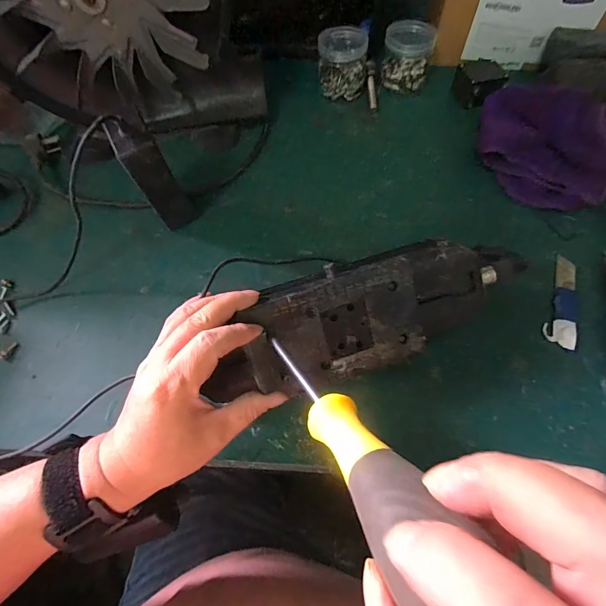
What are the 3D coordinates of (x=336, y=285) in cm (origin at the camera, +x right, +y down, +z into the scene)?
(2.5, -1.3, 26.8)

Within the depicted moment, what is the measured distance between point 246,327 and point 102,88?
36.2cm

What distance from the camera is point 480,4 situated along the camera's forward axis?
463 mm

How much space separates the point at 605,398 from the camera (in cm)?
30.9

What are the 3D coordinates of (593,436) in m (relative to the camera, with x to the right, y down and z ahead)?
(0.236, 0.108, 0.297)

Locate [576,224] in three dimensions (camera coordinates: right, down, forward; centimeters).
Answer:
(28.7, -8.3, 38.3)

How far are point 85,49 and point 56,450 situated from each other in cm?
39.2

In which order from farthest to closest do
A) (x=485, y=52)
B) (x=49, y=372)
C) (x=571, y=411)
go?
1. (x=485, y=52)
2. (x=49, y=372)
3. (x=571, y=411)

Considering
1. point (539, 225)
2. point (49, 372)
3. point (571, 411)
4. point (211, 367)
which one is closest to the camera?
point (211, 367)

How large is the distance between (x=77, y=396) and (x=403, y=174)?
1.331ft

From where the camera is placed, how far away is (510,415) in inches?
11.79

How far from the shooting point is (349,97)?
1.646ft

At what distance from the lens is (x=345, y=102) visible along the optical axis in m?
0.504

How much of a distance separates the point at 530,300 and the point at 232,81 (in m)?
0.409

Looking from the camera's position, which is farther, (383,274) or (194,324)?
(383,274)

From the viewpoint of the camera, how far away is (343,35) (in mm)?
472

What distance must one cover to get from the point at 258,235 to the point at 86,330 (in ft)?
0.633

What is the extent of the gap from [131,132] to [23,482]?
26.1 centimetres

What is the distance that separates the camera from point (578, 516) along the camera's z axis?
0.078m

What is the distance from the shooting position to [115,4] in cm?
35.1

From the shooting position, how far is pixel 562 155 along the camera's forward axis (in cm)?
38.5

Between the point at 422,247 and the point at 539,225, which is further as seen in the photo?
the point at 539,225

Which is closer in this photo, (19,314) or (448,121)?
(19,314)
